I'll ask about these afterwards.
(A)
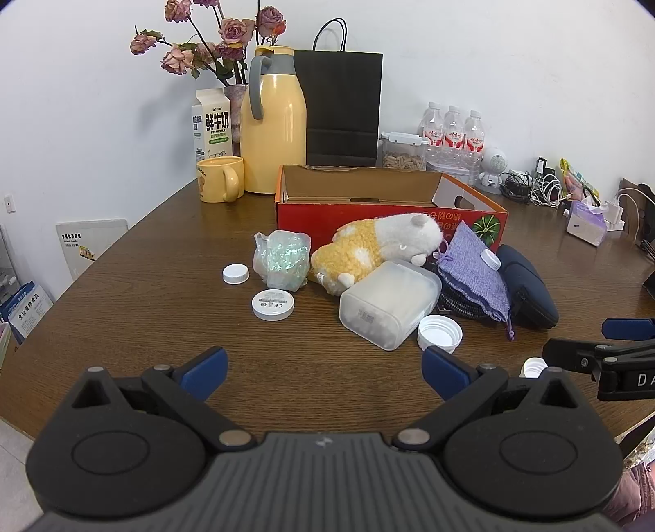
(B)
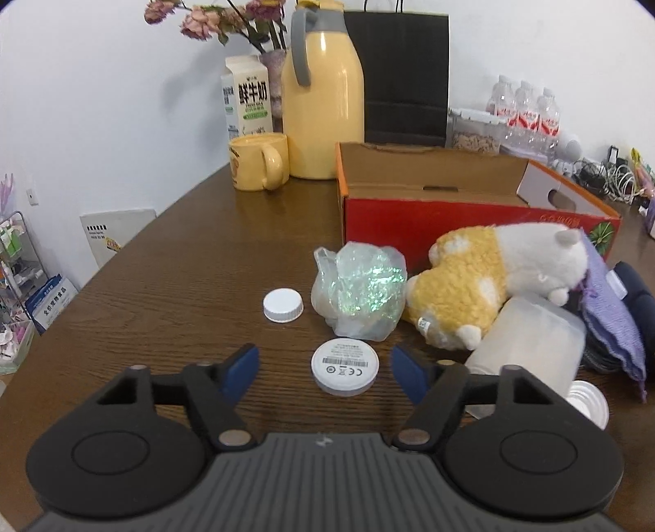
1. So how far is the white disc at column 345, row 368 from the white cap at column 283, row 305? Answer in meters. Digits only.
0.072
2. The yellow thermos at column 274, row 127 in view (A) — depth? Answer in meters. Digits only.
0.532
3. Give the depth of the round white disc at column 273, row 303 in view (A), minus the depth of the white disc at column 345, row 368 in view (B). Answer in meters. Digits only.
0.113
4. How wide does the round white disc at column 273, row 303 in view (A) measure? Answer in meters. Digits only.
0.040
